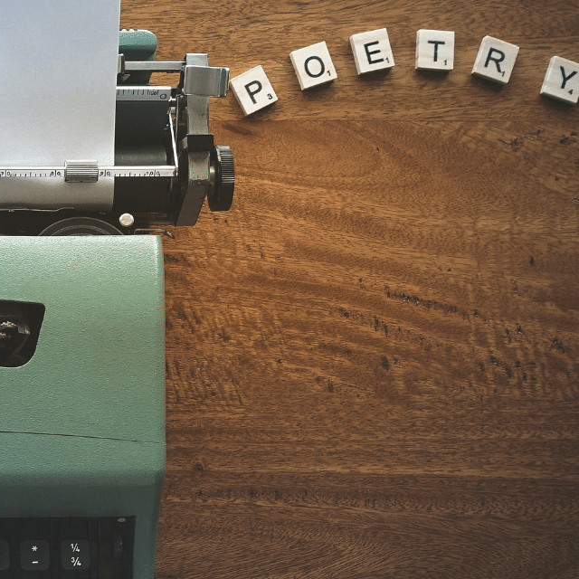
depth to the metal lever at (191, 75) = 484 mm
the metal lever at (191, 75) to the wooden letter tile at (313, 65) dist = 128 mm
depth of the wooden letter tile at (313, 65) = 594 mm
